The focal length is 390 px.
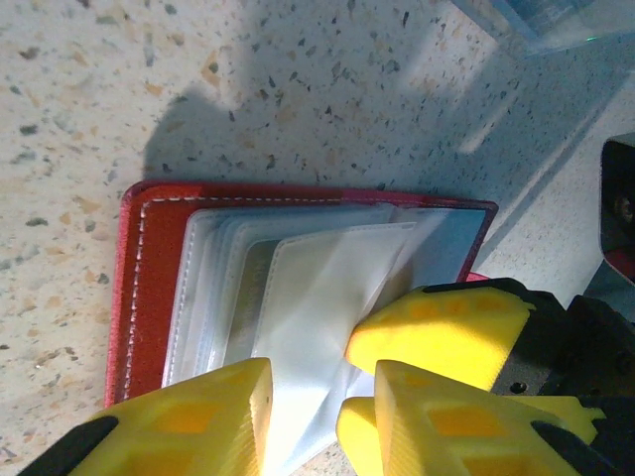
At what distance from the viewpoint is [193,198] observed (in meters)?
0.079

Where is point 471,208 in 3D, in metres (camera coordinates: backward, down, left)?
(-0.165, -0.012, -0.066)

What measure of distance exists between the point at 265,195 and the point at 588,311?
120mm

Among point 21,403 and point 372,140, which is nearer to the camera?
point 21,403

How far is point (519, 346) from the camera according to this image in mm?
134

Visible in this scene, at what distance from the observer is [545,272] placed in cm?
33.4

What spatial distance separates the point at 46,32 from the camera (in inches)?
2.22

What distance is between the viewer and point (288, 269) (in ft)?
0.322

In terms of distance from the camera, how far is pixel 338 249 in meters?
0.111

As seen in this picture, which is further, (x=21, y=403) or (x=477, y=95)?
(x=477, y=95)

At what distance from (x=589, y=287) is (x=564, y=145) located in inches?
18.28

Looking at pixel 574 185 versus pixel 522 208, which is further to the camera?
pixel 574 185

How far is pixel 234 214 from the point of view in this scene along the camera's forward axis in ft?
0.281

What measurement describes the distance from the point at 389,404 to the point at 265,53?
0.075 metres

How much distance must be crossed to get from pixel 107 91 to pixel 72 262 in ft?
0.107

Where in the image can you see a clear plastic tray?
[556, 20]

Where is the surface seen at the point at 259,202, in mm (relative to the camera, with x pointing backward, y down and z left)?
(-91, -8, 14)

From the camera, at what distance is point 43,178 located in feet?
0.210
